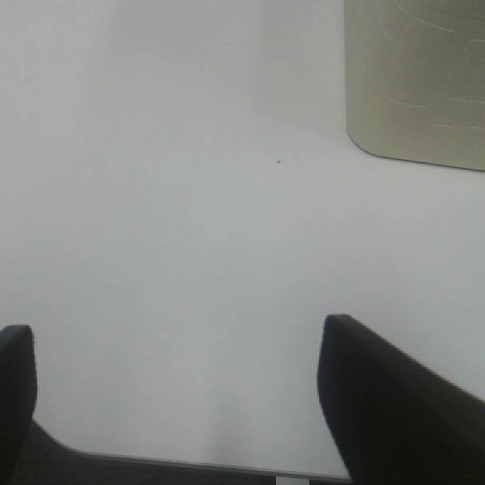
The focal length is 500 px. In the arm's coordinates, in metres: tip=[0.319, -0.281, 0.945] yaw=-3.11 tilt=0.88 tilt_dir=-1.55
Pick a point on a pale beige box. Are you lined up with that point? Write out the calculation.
Pale beige box: at (420, 81)
Spot straight below the gripper: (159, 451)
Error right in the picture ≈ 0.186 m
Error up in the picture ≈ 0.239 m
Picture right, in the arm's axes = (cos(yaw), sin(yaw)) = (cos(-3.11), sin(-3.11)) = (-1.000, -0.032)
Picture up, in the arm's axes = (-sin(yaw), cos(yaw)) = (0.032, -1.000)
Move = error right × picture right + error up × picture up = 0.186 × (-1.000, -0.032) + 0.239 × (0.032, -1.000) = (-0.178, -0.245) m
Target = tip + move = (0.319, -0.281) + (-0.178, -0.245) = (0.141, -0.526) m
Distance to move = √((-0.178)² + (-0.245)²) = 0.303 m
Lined up (within 0.02 m)? 0.303 ≥ 0.02, so no
